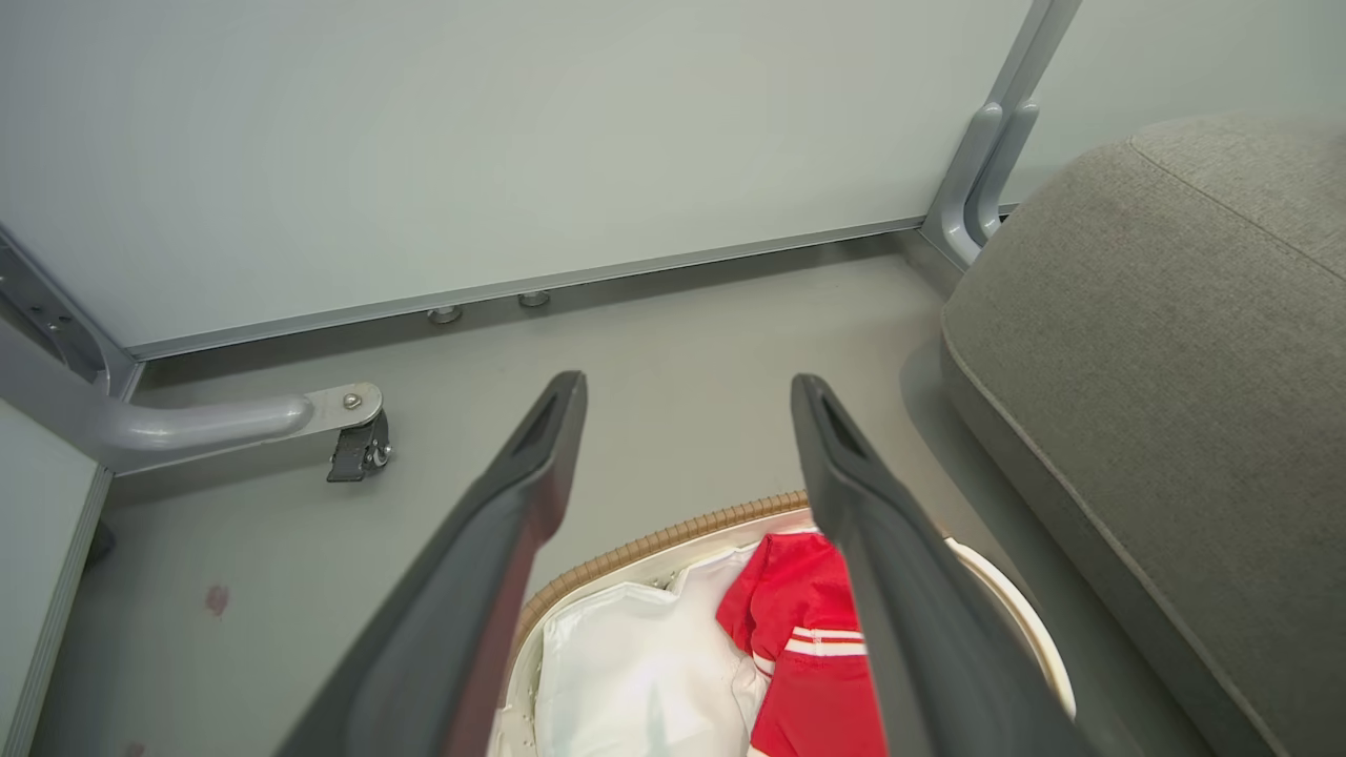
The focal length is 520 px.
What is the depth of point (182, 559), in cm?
41.2
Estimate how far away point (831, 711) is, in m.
0.293
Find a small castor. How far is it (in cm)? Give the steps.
Position in the image: (357, 447)
Edges: (346, 428), (371, 473)
Size in the image = √((371 - 346)² + (473 - 428)²) = 51 px
Real size ≈ 4.5 cm
Depth = focal length · real size / size in the image = 520 · 4.5 / 51 = 45.9 cm
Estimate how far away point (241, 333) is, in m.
0.482
